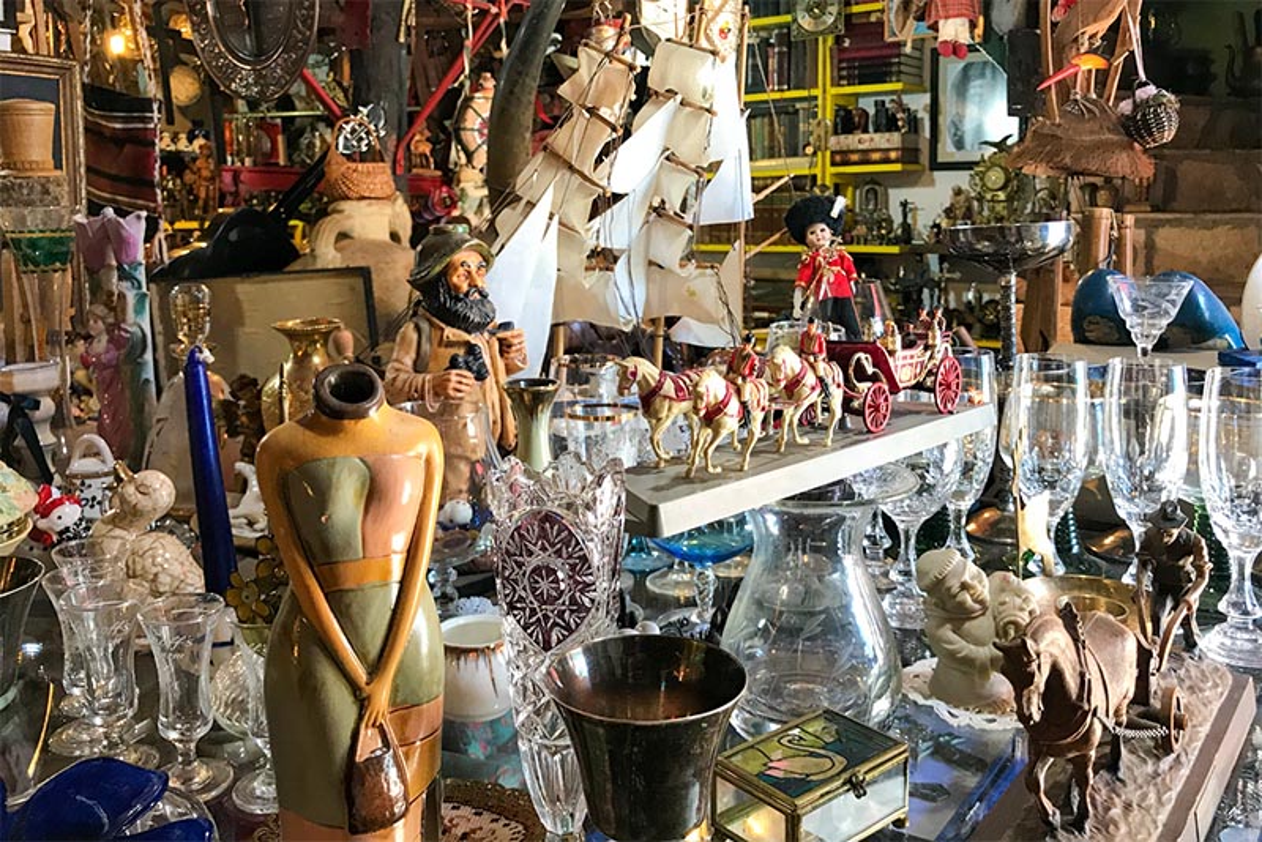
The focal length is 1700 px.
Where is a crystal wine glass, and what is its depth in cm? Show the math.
Position in the image: (1144, 439)
Opposite edges: (1133, 581), (1149, 358)
Apparent size = √((1149 - 1133)² + (581 - 358)²) = 224 px
Real size ≈ 19.1 cm
Depth = focal length × real size / apparent size = 1700 × 19.1 / 224 = 145.0 cm
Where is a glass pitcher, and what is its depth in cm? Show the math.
Position in the image: (811, 614)
Opposite edges: (808, 711), (817, 491)
Apparent size = √((817 - 808)² + (711 - 491)²) = 220 px
Real size ≈ 16.3 cm
Depth = focal length × real size / apparent size = 1700 × 16.3 / 220 = 126.0 cm
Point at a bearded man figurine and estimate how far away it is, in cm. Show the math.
Position in the image: (456, 333)
Opposite edges: (439, 226), (500, 448)
Apparent size = √((500 - 439)² + (448 - 226)²) = 230 px
Real size ≈ 23.0 cm
Depth = focal length × real size / apparent size = 1700 × 23.0 / 230 = 170.0 cm
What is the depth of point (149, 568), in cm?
134.1
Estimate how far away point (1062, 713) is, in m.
1.102
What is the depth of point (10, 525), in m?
1.251
